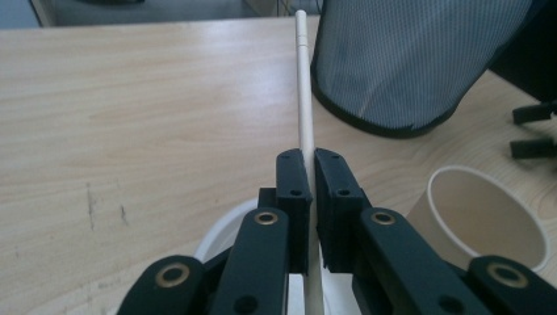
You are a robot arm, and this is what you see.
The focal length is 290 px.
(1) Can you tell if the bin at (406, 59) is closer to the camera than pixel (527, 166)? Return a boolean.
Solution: true
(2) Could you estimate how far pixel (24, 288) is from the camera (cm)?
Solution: 17 cm
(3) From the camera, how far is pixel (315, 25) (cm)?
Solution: 52 cm
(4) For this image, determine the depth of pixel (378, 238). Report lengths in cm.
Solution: 6 cm
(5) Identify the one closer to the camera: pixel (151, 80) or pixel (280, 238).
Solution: pixel (280, 238)
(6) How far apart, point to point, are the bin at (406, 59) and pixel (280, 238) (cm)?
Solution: 27 cm
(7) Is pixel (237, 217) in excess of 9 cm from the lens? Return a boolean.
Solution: true
